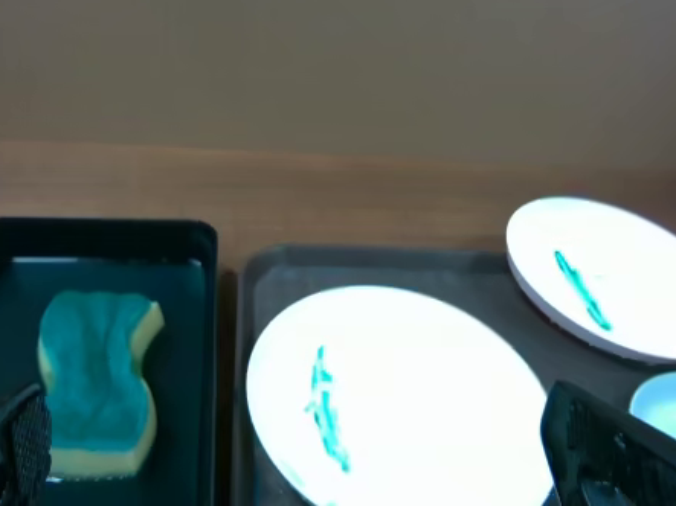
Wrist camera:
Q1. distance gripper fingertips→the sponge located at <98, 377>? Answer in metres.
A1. 0.212 m

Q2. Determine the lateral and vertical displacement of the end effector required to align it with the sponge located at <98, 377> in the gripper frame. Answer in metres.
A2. 0.109 m left, 0.119 m down

